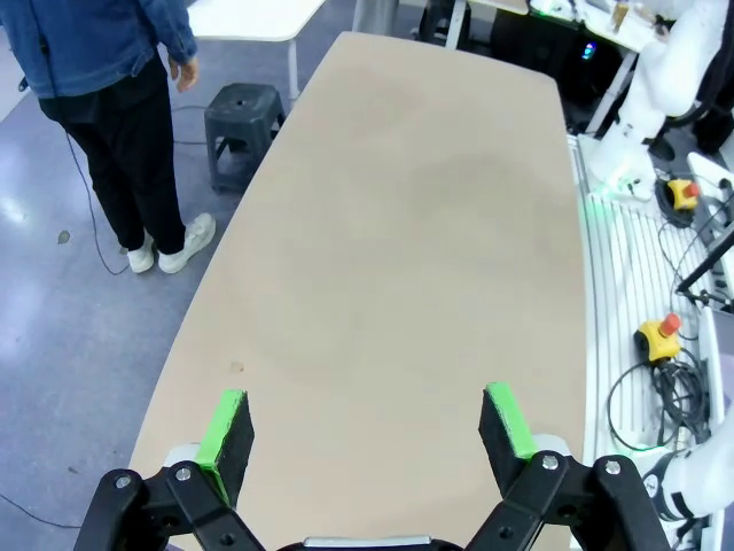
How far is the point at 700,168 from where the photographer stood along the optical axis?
995 mm

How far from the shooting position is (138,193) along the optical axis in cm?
118.7

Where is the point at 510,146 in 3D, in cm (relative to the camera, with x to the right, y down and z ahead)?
(30.0, -28.4, 79.4)

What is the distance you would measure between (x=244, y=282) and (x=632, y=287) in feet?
2.673

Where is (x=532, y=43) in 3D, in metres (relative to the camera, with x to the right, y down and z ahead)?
(0.861, -1.239, 1.775)

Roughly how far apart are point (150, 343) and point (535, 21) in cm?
227.9

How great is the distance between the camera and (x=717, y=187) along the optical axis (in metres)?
0.961

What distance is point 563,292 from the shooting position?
2.062 feet

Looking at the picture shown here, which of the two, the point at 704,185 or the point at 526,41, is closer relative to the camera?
the point at 704,185

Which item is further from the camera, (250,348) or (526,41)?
(526,41)

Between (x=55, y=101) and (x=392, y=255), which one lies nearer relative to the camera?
(x=392, y=255)

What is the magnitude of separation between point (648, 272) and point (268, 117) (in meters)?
1.411

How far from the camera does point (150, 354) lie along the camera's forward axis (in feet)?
4.682

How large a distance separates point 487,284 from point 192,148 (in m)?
1.865

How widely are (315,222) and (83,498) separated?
1.382 meters

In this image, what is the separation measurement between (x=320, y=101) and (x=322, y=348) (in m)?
0.546

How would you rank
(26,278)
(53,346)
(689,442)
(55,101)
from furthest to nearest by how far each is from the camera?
(26,278) → (53,346) → (55,101) → (689,442)

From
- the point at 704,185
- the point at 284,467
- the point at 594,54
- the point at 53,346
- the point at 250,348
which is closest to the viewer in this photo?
the point at 284,467

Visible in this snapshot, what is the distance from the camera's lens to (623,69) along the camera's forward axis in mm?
1661

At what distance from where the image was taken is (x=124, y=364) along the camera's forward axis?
1.395 meters

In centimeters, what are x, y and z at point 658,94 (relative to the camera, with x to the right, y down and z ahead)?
(63.0, -40.6, 66.9)

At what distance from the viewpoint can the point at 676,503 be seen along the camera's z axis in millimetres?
423

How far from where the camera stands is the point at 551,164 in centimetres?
78.1
